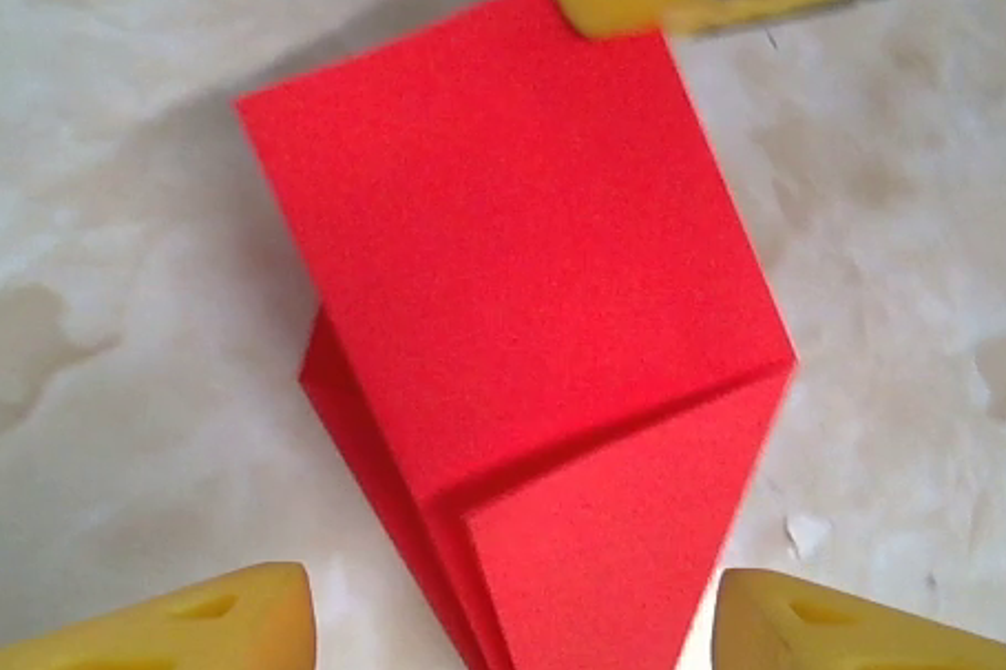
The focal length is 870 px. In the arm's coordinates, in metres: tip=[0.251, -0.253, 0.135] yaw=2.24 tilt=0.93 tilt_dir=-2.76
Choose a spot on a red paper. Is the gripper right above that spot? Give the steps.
Red paper: at (549, 361)
Spot straight below the gripper: (320, 648)
Offset right in the picture ≈ 0.038 m
Offset up in the picture ≈ 0.059 m
Picture right, in the arm's axes = (cos(yaw), sin(yaw)) = (cos(2.24), sin(2.24)) = (-0.620, 0.784)
Picture up, in the arm's axes = (-sin(yaw), cos(yaw)) = (-0.784, -0.620)
Move = offset right × picture right + offset up × picture up = 0.038 × (-0.620, 0.784) + 0.059 × (-0.784, -0.620) = (-0.070, -0.007) m
New position = tip + move = (0.251, -0.253) + (-0.070, -0.007) = (0.181, -0.260) m
Distance to move = √((-0.070)² + (-0.007)²) = 0.070 m
Lined up (within 0.02 m)? 0.070 ≥ 0.02, so no
